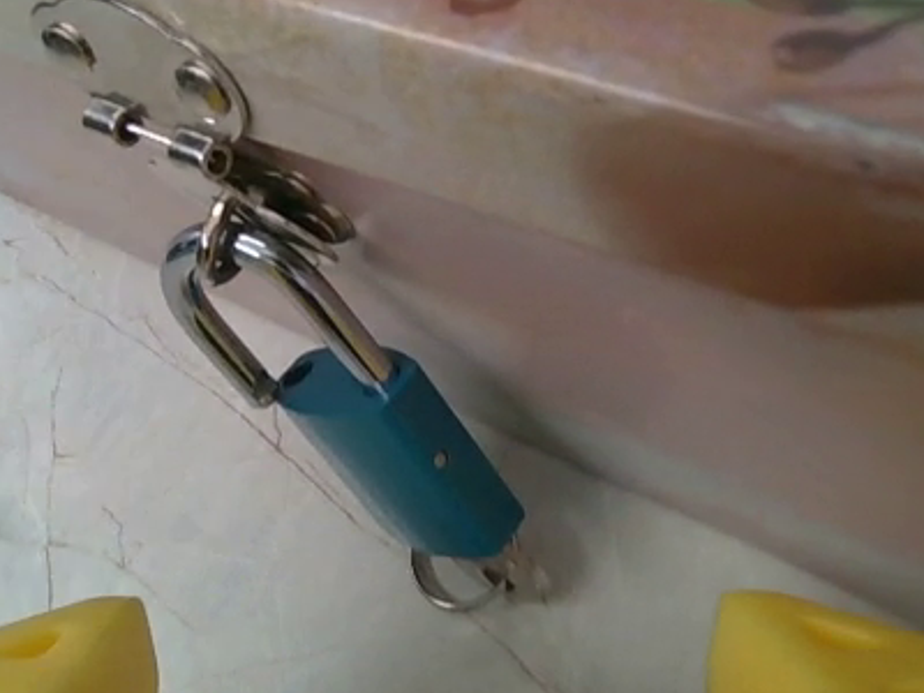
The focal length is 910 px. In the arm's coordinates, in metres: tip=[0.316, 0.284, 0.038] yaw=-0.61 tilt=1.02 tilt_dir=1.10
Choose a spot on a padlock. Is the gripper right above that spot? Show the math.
Padlock: at (391, 449)
Where the gripper would land: (476, 683)
Gap right in the image: about -0.003 m
Gap up in the image: about 0.020 m
Image right, in the arm's axes = (cos(yaw), sin(yaw)) = (cos(-0.61), sin(-0.61)) = (0.820, -0.573)
Image up, in the arm's axes = (-sin(yaw), cos(yaw)) = (0.573, 0.820)
Move = gap right * image right + gap up * image up = -0.003 * (0.820, -0.573) + 0.020 * (0.573, 0.820) = (0.009, 0.018) m
New position = tip + move = (0.316, 0.284) + (0.009, 0.018) = (0.325, 0.302) m
Length of the move = sqrt(0.009^2 + 0.018^2) = 0.02012 m
Lined up (within 0.02 m)? 0.02012 >= 0.02, so no
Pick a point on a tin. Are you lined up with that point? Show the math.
Tin: at (726, 368)
Where the gripper would land: (476, 683)
Gap right in the image: about 0.030 m
Gap up in the image: about 0.016 m
Image right, in the arm's axes = (cos(yaw), sin(yaw)) = (cos(-0.61), sin(-0.61)) = (0.820, -0.573)
Image up, in the arm's axes = (-sin(yaw), cos(yaw)) = (0.573, 0.820)
Move = gap right * image right + gap up * image up = 0.030 * (0.820, -0.573) + 0.016 * (0.573, 0.820) = (0.034, -0.004) m
New position = tip + move = (0.316, 0.284) + (0.034, -0.004) = (0.350, 0.280) m
Length of the move = sqrt(0.034^2 + (-0.004)^2) = 0.034 m
Lined up (within 0.02 m)? 0.034 >= 0.02, so no
